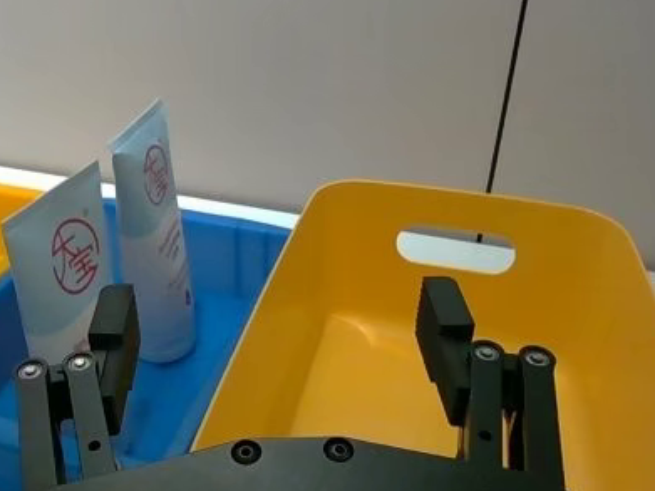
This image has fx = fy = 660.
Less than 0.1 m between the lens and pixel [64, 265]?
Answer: No
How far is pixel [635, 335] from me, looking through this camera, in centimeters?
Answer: 36.3 cm
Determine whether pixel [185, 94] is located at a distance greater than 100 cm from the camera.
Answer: No
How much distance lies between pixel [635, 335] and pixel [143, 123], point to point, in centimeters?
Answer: 29.6 cm
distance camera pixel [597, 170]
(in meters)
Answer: 0.590 m
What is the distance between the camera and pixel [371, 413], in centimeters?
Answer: 43.4 cm
